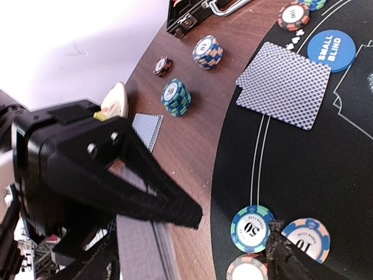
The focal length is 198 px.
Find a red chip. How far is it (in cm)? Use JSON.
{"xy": [162, 65], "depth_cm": 33.7}
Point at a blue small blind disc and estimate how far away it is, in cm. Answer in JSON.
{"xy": [331, 49], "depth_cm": 13.5}
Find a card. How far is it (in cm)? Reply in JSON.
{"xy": [284, 84], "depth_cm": 16.7}
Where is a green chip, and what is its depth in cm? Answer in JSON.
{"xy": [252, 221], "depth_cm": 14.7}
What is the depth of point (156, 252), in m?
0.070
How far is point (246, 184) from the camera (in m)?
0.170
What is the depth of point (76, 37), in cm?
40.8
